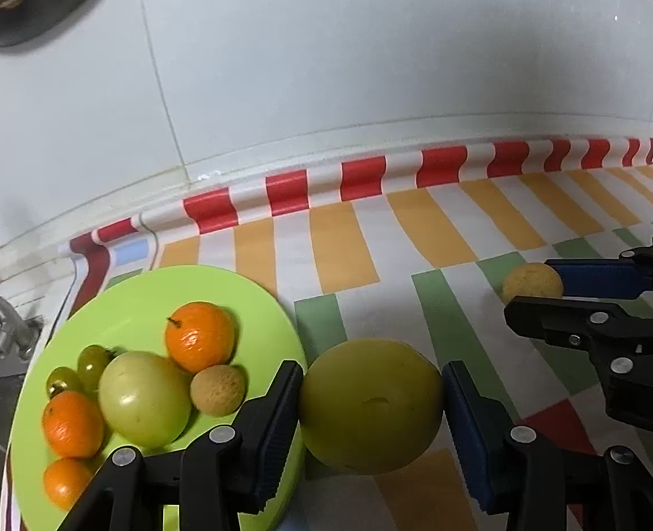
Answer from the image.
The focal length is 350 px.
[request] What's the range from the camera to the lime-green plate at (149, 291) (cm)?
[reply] Maybe 23.5 cm.
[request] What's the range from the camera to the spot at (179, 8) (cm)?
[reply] That's 20.1 cm.
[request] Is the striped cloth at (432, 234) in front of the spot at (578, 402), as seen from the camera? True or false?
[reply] False
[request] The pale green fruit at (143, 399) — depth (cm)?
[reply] Looks like 13.9 cm.
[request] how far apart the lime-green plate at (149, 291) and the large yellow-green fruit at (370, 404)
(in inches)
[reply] Roughly 8.0 in in a straight line.
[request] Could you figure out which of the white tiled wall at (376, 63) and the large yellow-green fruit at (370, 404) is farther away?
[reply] I think the white tiled wall.
